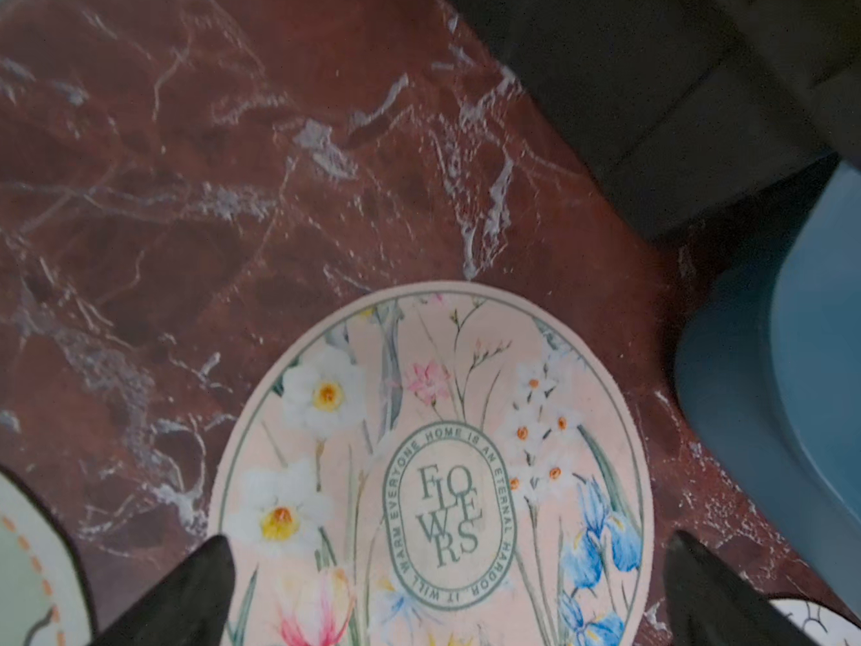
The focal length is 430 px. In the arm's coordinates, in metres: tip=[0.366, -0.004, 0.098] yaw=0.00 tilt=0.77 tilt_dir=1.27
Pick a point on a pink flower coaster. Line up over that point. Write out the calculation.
Pink flower coaster: pixel (432, 489)
Where the gripper would land: (390, 494)
Gap right in the image: about 0.017 m
Gap up in the image: about 0.001 m
Image right, in the arm's axes = (cos(yaw), sin(yaw)) = (cos(0.00), sin(0.00)) = (1.000, 0.000)
Image up, in the arm's axes = (-sin(yaw), cos(yaw)) = (0.000, 1.000)
Move = gap right * image right + gap up * image up = 0.017 * (1.000, 0.000) + 0.001 * (0.000, 1.000) = (0.017, 0.001) m
Target = tip + move = (0.366, -0.004) + (0.017, 0.001) = (0.383, -0.003) m
Distance to move = sqrt(0.017^2 + 0.001^2) = 0.017 m
Lined up before the move (within 0.02 m)? 0.017 < 0.02, so yes
